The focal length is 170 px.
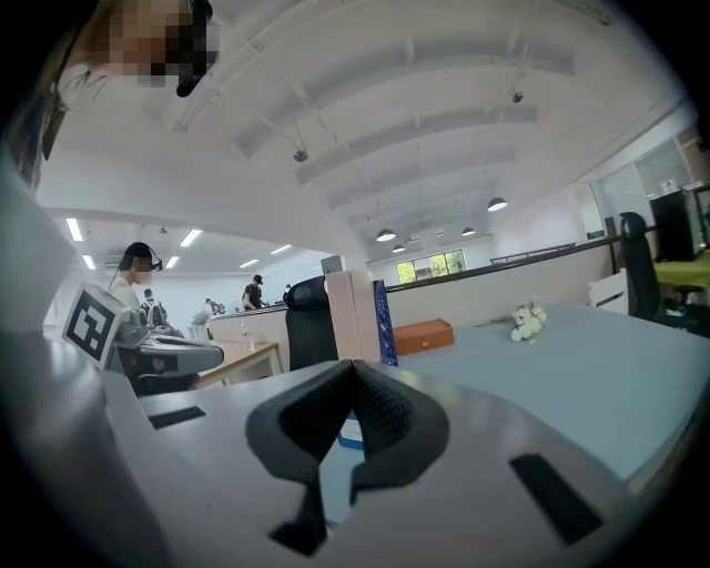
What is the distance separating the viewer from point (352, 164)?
3.162m

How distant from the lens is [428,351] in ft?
1.933

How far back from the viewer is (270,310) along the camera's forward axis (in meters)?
1.150

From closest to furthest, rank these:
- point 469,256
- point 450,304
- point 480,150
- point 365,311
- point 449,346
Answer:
point 365,311
point 449,346
point 450,304
point 480,150
point 469,256

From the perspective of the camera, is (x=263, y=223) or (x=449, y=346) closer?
(x=449, y=346)

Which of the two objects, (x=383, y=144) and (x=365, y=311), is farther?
(x=383, y=144)

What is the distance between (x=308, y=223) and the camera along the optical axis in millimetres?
3835

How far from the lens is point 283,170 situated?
282.6 centimetres

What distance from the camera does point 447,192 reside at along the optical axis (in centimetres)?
414.6

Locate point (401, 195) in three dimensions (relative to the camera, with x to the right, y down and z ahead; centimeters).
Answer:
(124.3, -234.3, 427.8)

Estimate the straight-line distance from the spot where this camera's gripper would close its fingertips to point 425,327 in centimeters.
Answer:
65.9

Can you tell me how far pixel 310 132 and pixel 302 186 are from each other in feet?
5.168

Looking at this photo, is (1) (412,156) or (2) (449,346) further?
(1) (412,156)

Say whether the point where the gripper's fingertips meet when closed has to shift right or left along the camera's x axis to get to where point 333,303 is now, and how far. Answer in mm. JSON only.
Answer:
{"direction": "left", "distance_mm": 26}

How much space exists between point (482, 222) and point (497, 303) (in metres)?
6.374

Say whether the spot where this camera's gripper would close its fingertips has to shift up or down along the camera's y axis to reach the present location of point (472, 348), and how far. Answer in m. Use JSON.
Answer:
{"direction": "down", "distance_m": 0.192}

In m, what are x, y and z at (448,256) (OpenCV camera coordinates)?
(3.267, -0.827, 5.450)

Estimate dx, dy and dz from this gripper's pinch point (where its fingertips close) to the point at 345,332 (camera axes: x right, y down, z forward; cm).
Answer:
(-0.9, 2.3, 13.3)

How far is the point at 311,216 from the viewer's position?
390.2cm

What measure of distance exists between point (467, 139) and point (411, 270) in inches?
169.19

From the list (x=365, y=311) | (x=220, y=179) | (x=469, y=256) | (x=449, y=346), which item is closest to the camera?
(x=365, y=311)

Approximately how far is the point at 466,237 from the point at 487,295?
5862mm

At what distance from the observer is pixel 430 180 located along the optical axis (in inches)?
145.62

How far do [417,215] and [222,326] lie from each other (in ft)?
18.762

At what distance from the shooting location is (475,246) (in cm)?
512.3

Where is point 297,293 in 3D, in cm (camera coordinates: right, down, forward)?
(-34.9, 7.9, 97.0)

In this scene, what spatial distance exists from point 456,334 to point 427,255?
562.0 cm
